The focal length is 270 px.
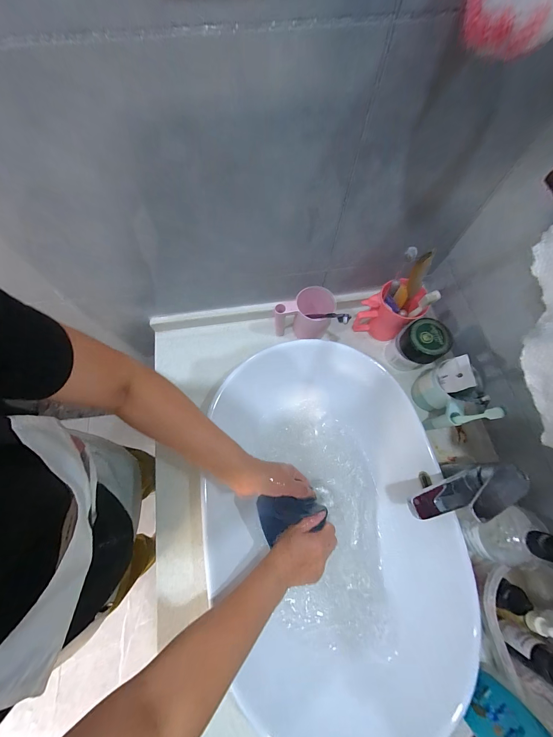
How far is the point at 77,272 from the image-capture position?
0.432 metres

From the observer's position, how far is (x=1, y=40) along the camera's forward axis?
210 mm

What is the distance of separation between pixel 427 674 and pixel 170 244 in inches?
28.04

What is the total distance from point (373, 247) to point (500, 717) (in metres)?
0.661

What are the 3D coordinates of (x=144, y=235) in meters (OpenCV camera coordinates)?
(-0.186, -0.186, 0.382)

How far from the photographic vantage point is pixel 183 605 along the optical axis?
428mm

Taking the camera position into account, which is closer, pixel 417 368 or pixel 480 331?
pixel 480 331

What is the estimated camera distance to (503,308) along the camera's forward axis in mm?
431

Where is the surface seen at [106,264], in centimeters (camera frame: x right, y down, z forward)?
(-26.7, -16.3, 42.7)

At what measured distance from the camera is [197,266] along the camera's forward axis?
0.445 m

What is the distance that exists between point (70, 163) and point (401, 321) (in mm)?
551

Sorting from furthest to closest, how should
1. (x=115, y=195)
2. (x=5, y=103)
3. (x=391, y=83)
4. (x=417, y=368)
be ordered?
(x=417, y=368), (x=115, y=195), (x=391, y=83), (x=5, y=103)

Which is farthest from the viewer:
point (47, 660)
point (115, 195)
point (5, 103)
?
point (115, 195)

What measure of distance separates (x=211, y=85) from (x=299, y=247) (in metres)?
0.231

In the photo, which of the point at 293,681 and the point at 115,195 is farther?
the point at 293,681

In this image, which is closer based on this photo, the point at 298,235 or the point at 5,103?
the point at 5,103

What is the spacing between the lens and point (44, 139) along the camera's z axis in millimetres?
267

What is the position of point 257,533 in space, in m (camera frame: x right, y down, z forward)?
(-0.035, 0.298, 0.493)

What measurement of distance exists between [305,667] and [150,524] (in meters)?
0.863

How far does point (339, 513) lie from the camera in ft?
1.720

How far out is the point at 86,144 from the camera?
276mm

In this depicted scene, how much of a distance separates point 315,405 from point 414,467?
215 millimetres

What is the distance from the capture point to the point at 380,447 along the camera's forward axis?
1.769 feet
